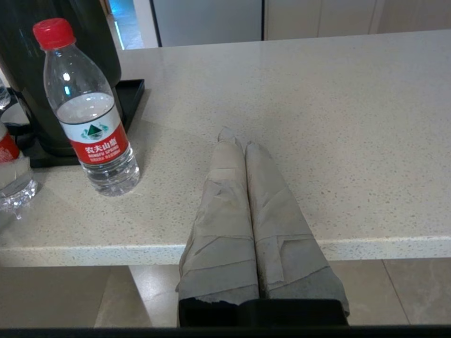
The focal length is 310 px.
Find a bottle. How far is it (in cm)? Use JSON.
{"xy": [75, 84], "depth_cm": 29.1}
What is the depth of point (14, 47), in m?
0.349
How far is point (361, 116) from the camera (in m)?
0.472
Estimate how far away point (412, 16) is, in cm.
149.3
